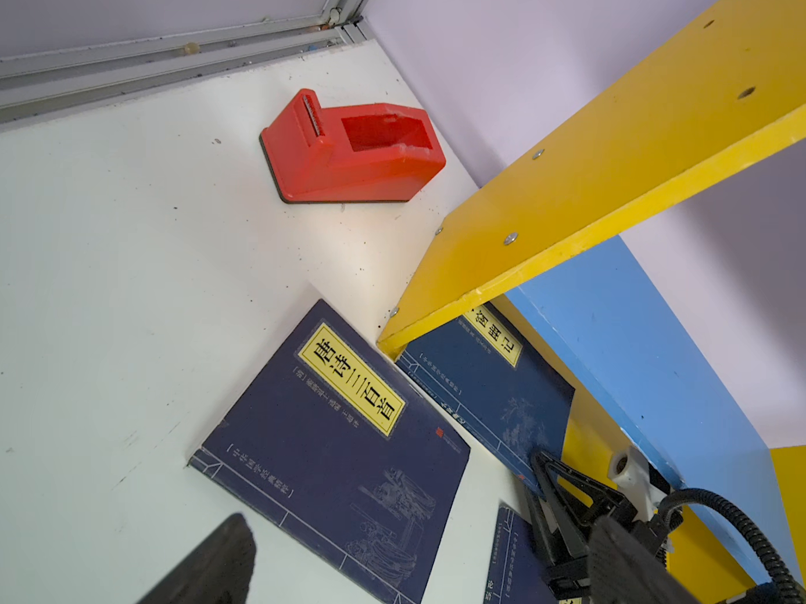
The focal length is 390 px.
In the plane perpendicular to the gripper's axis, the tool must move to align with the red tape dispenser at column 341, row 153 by sixty-three millimetres left and fifty-one millimetres up.
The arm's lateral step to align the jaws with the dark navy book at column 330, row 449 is sixty-five millimetres left.
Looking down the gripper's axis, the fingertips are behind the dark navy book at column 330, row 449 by one hundred forty-nine millimetres.
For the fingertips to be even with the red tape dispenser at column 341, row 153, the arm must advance two hundred seventy-five millimetres.
